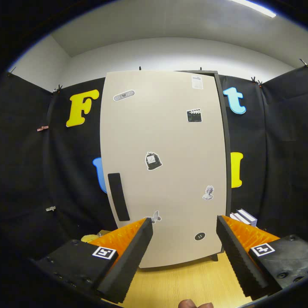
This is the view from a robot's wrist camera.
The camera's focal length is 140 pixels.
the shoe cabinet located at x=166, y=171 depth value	33.3 cm
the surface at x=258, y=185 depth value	85.3 cm
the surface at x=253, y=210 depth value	84.9 cm
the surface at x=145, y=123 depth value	32.7 cm
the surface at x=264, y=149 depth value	85.3 cm
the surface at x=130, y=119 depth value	32.0 cm
